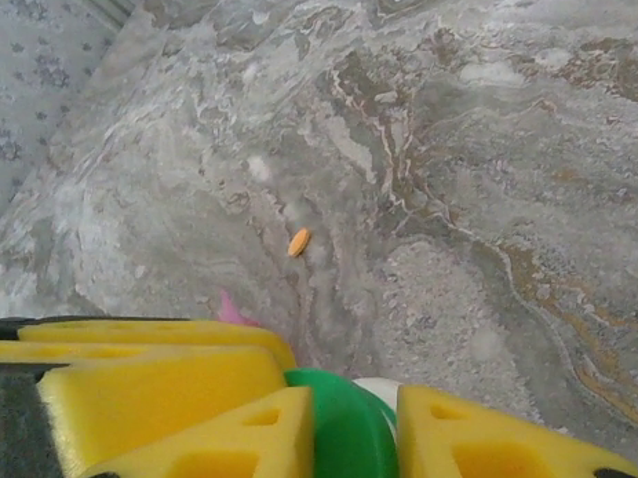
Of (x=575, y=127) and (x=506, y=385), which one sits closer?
(x=506, y=385)

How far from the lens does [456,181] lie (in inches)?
9.49

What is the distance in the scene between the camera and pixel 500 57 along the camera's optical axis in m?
0.258

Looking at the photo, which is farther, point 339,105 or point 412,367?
point 339,105

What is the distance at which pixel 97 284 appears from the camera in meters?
0.414

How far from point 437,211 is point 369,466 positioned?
16.7 cm

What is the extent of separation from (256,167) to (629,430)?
25.7cm

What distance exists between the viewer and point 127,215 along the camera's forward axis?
0.438 metres

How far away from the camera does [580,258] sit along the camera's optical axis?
0.189 m

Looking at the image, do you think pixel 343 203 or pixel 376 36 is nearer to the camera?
pixel 343 203

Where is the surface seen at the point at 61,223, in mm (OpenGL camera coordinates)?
(-242, 15, -519)

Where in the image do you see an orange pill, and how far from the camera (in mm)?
[299, 241], 285 mm

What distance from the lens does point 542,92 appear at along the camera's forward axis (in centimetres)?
23.2

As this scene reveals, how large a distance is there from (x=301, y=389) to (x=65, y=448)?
0.116ft

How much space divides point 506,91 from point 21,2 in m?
0.685

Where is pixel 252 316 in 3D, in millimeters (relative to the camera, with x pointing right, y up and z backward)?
(-34, -40, -288)

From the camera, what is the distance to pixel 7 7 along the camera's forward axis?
0.681 m

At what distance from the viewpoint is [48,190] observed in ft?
1.924

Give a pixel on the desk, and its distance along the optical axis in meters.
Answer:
(571, 156), 0.209 meters
